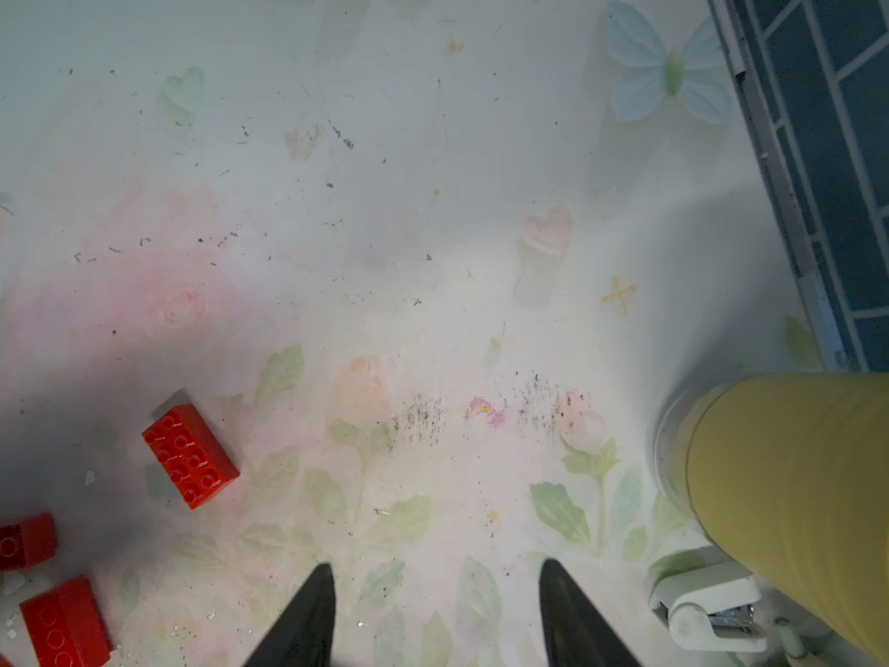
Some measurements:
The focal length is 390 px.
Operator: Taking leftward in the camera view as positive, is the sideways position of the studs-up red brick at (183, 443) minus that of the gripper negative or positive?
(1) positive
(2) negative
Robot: (1)
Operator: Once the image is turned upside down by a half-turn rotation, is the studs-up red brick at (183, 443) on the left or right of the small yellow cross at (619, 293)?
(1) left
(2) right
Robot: (2)
